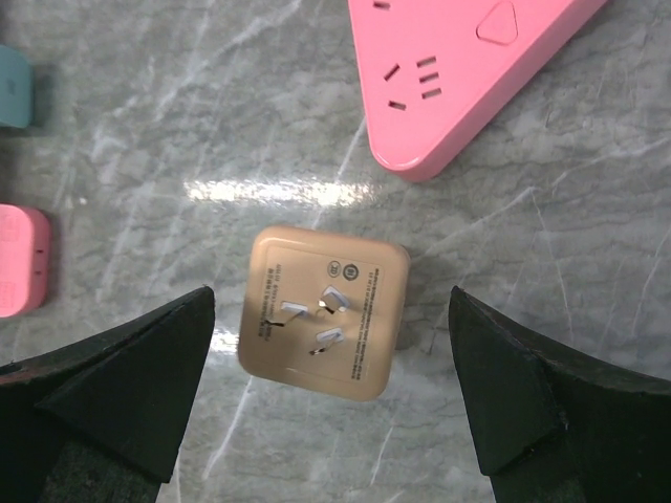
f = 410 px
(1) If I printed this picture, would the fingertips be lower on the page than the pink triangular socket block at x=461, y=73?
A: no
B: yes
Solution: B
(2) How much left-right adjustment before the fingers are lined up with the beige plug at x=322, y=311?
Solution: Left by 0.2 cm
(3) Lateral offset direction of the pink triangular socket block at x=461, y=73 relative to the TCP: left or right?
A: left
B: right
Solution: B
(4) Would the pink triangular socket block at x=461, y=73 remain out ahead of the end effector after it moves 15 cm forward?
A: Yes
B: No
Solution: B
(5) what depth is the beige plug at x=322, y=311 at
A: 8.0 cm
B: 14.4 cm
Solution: B
